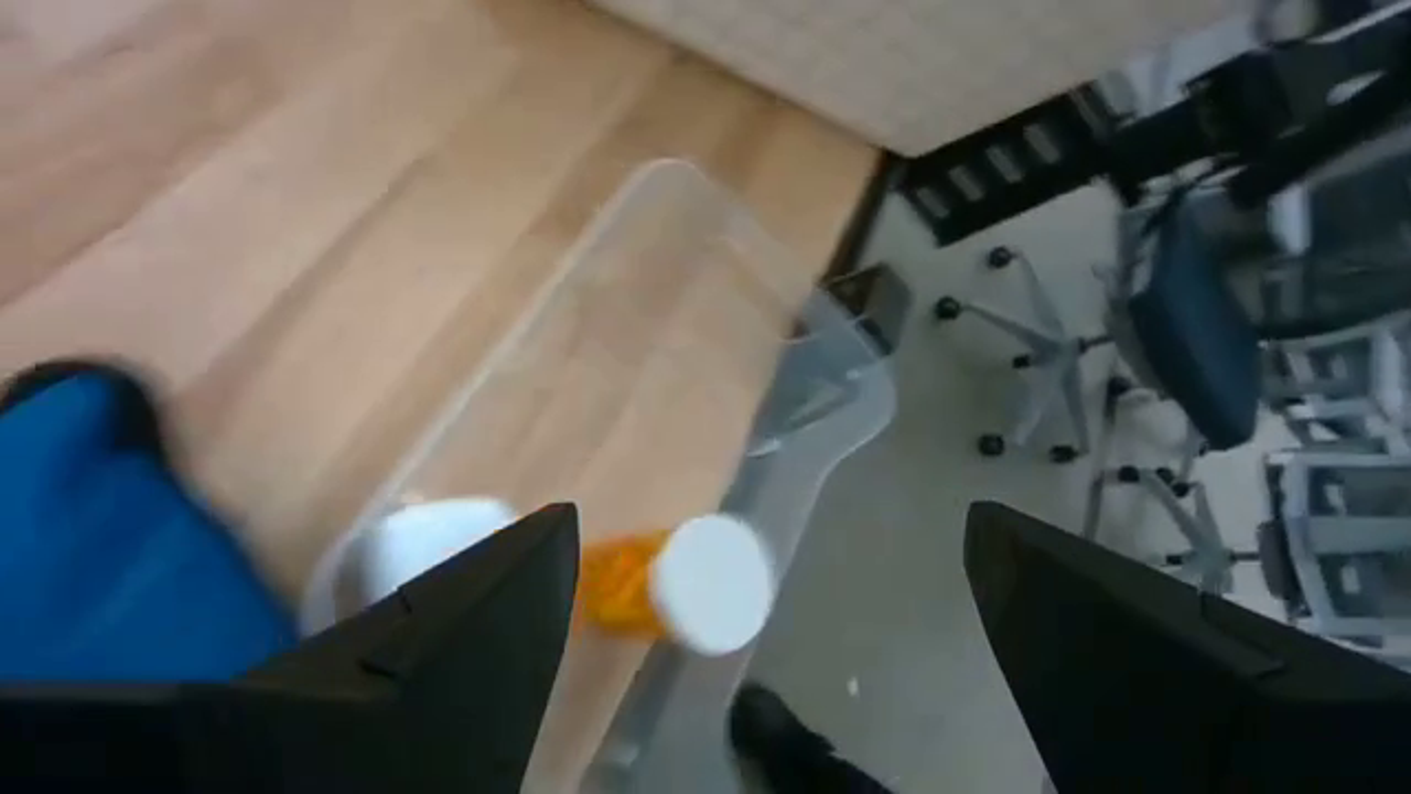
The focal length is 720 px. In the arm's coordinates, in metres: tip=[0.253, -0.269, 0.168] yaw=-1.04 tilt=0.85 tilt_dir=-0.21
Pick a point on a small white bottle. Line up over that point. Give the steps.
Small white bottle: pixel (431, 541)
Going straight down, the gripper lands at: (429, 553)
Gap right in the image ≈ -0.018 m
Gap up in the image ≈ 0.001 m
Image right, in the arm's axes = (cos(yaw), sin(yaw)) = (cos(-1.04), sin(-1.04)) = (0.506, -0.862)
Image up, in the arm's axes = (-sin(yaw), cos(yaw)) = (0.862, 0.506)
Move = gap right × image right + gap up × image up = -0.018 × (0.506, -0.862) + 0.001 × (0.862, 0.506) = (-0.008, 0.016) m
Target = tip + move = (0.253, -0.269) + (-0.008, 0.016) = (0.245, -0.253) m
Length of the move = √((-0.008)² + 0.016²) = 0.018 m
Lined up already (within 0.02 m)? 0.018 < 0.02, so yes
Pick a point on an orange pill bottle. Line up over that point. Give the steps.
Orange pill bottle: pixel (675, 585)
Going straight down, the gripper lands at: (429, 553)
Gap right in the image ≈ 0.054 m
Gap up in the image ≈ -0.010 m
Image right, in the arm's axes = (cos(yaw), sin(yaw)) = (cos(-1.04), sin(-1.04)) = (0.506, -0.862)
Image up, in the arm's axes = (-sin(yaw), cos(yaw)) = (0.862, 0.506)
Move = gap right × image right + gap up × image up = 0.054 × (0.506, -0.862) + (-0.010) × (0.862, 0.506) = (0.019, -0.052) m
Target = tip + move = (0.253, -0.269) + (0.019, -0.052) = (0.272, -0.321) m
Length of the move = √(0.019² + (-0.052)²) = 0.055 m
Lined up already (within 0.02 m)? 0.055 ≥ 0.02, so no
